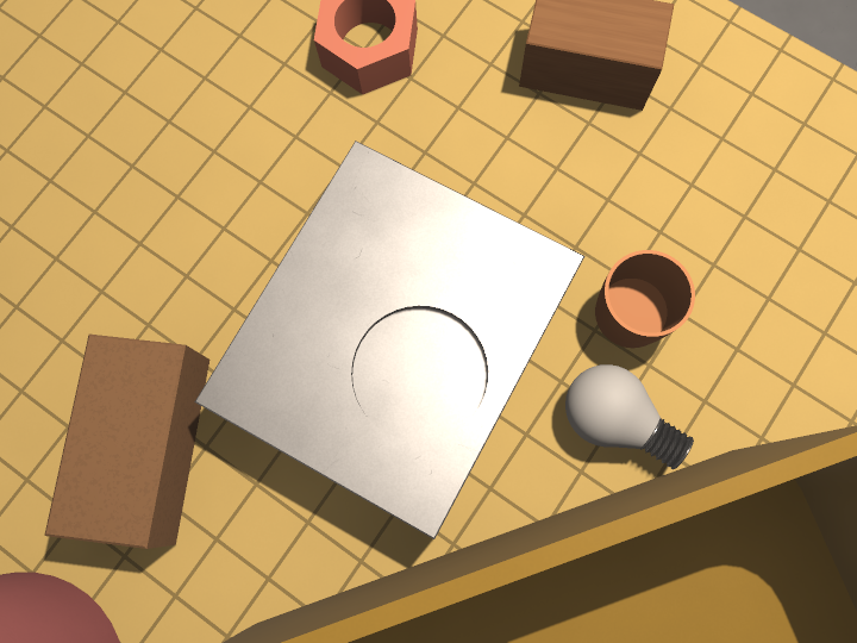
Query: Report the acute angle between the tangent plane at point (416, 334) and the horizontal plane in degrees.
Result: 0
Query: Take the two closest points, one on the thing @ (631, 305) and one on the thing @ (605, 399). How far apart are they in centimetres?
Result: 1.0
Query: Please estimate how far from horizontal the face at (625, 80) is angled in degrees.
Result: 90
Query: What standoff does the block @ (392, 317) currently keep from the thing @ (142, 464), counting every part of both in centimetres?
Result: 0.9
